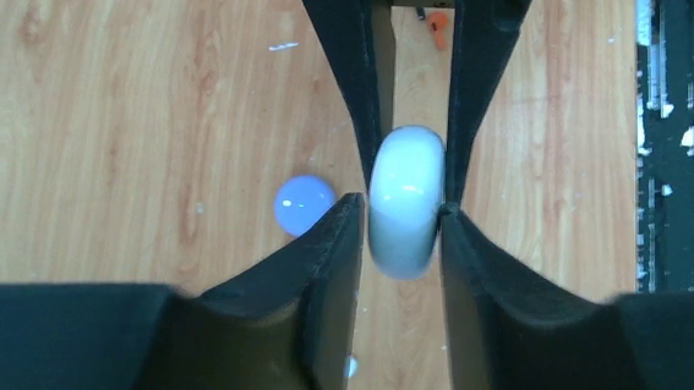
The white earbud sits 13.3 cm from the camera.
